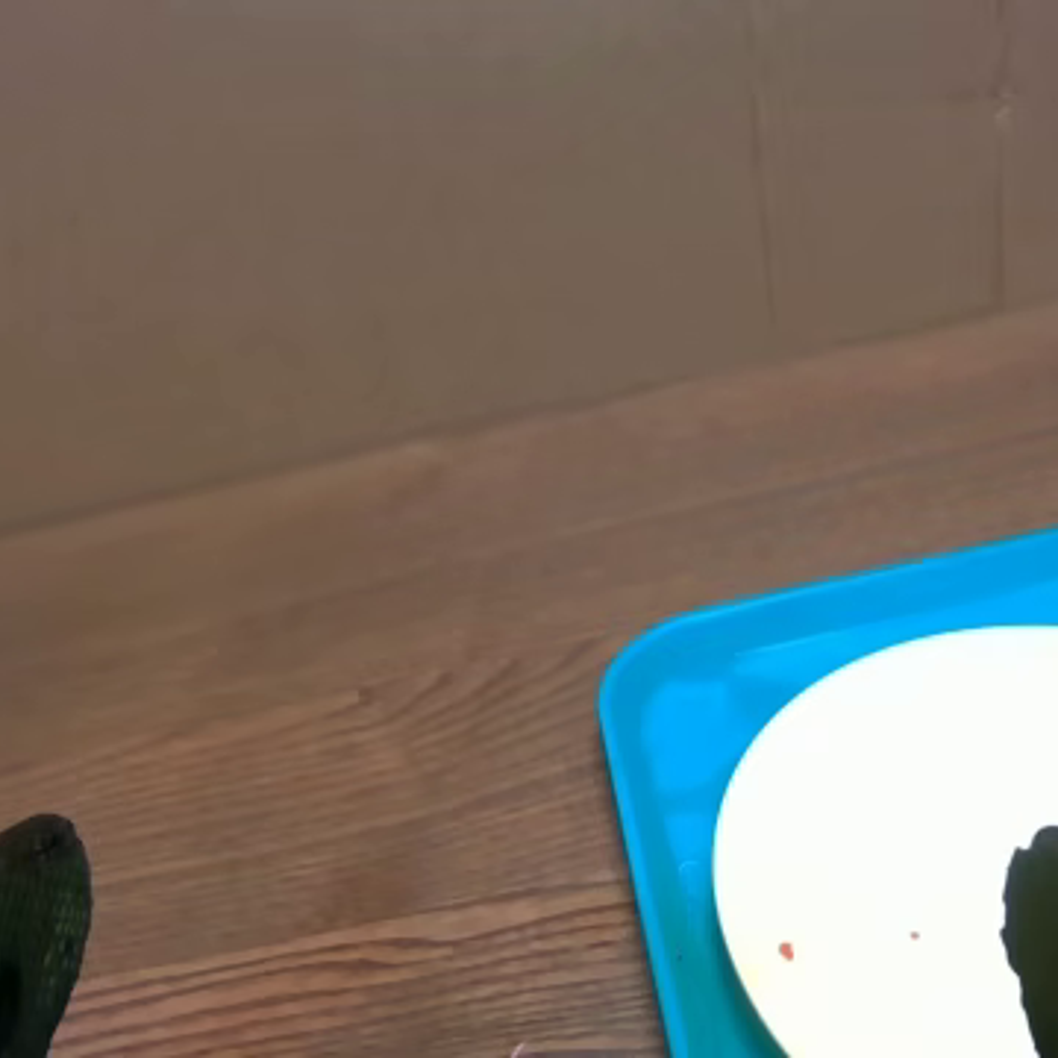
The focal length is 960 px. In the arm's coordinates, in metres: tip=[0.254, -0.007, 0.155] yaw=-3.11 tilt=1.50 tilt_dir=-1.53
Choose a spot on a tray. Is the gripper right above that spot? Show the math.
Tray: at (671, 736)
Going straight down, the gripper lands: below the image
Gap right in the image ≈ 0.012 m
Gap up in the image ≈ 0.187 m
Image right, in the arm's axes = (cos(yaw), sin(yaw)) = (cos(-3.11), sin(-3.11)) = (-1.000, -0.032)
Image up, in the arm's axes = (-sin(yaw), cos(yaw)) = (0.032, -1.000)
Move = gap right * image right + gap up * image up = 0.012 * (-1.000, -0.032) + 0.187 * (0.032, -1.000) = (-0.006, -0.187) m
Goal = tip + move = (0.254, -0.007) + (-0.006, -0.187) = (0.248, -0.194) m
Length of the move = sqrt((-0.006)^2 + (-0.187)^2) = 0.187 m
Lined up (within 0.02 m)? 0.187 >= 0.02, so no
